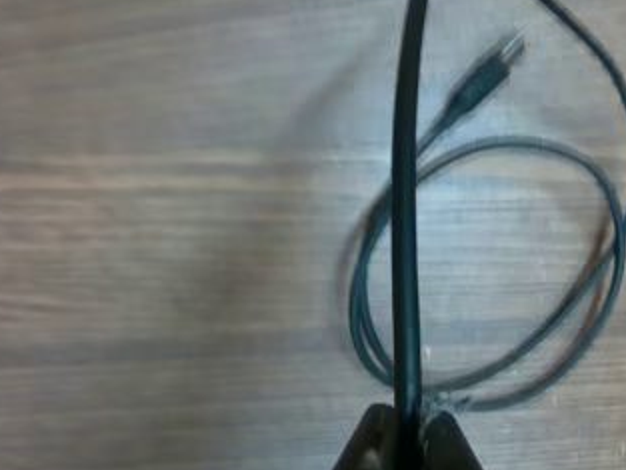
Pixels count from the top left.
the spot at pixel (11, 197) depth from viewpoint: 269 millimetres
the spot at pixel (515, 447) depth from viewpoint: 271 millimetres
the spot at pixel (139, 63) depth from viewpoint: 267 millimetres
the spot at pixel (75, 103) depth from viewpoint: 267 millimetres
